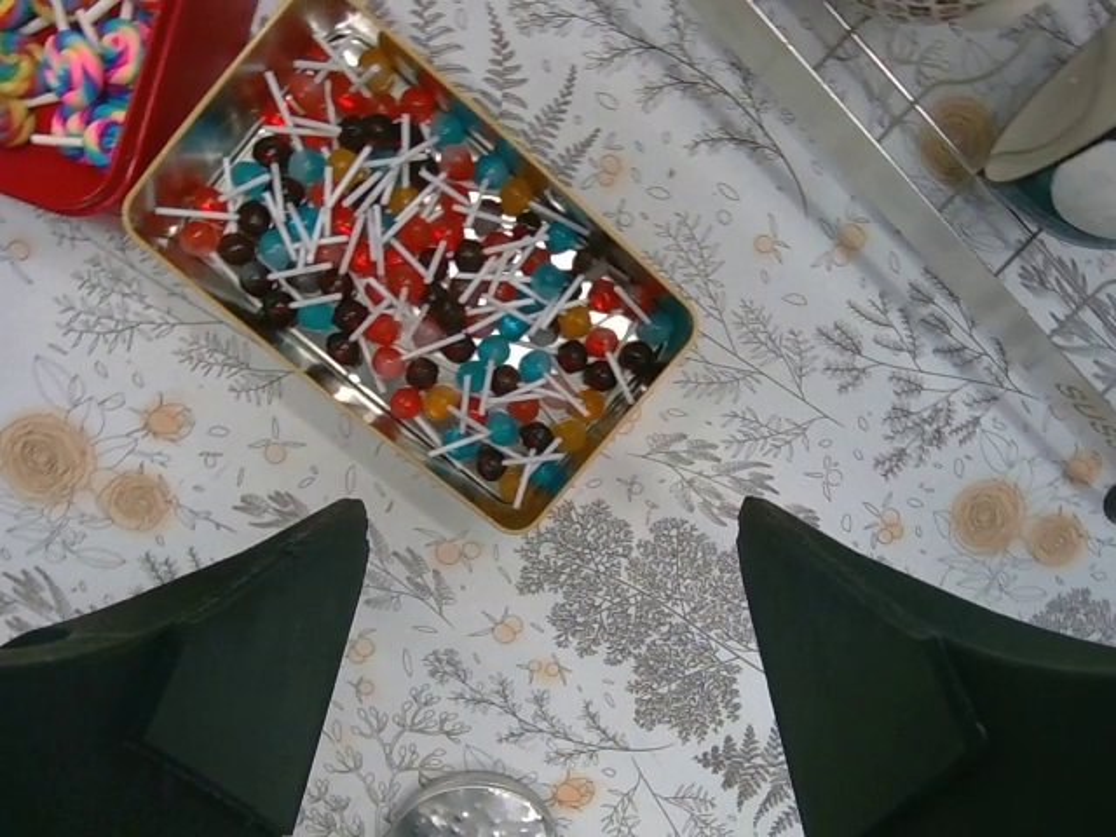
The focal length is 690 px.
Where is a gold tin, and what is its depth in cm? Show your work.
Location: (222, 126)
Opposite edges: (213, 91), (610, 434)
Size in pixels = √((610 − 213)² + (434 − 91)²) = 525 px
Actual size ≈ 19.5 cm
Depth = focal length × actual size / size in pixels = 690 × 19.5 / 525 = 25.6 cm
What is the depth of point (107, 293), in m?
0.29
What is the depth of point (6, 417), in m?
0.29
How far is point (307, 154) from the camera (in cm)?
27.3
